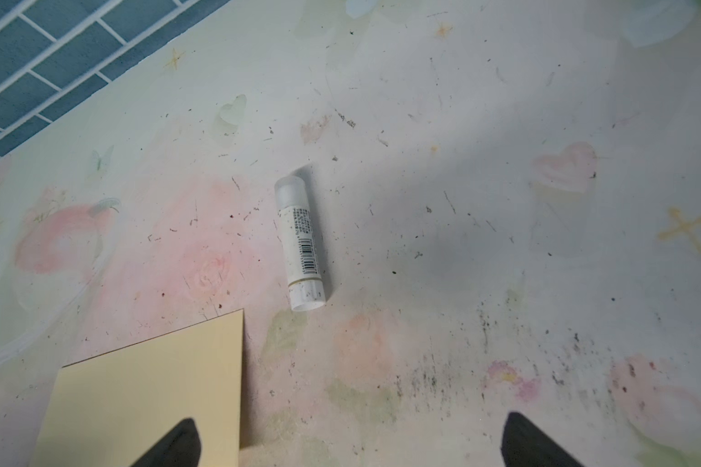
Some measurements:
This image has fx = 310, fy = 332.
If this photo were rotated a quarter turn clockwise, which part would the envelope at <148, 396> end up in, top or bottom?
top
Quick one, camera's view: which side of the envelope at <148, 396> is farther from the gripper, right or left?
left
